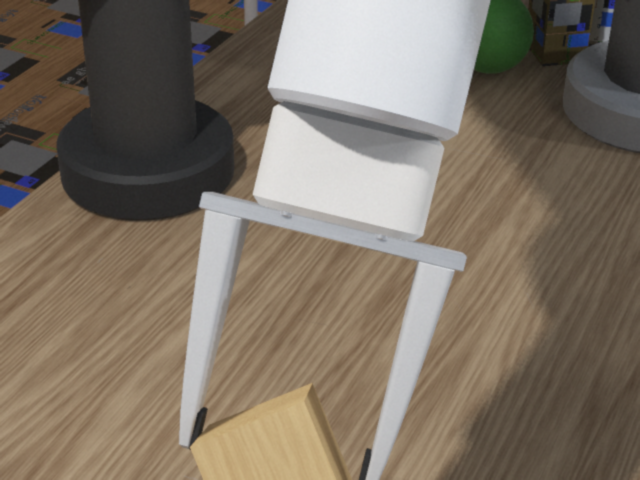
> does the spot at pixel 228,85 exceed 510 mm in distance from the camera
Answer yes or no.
Yes.
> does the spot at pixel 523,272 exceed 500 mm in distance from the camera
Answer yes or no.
Yes.
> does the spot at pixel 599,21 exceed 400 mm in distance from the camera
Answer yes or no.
Yes.
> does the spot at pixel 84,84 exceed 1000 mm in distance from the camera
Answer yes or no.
Yes.
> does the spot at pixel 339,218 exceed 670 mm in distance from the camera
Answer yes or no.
No.
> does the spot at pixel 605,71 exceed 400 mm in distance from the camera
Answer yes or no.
Yes.
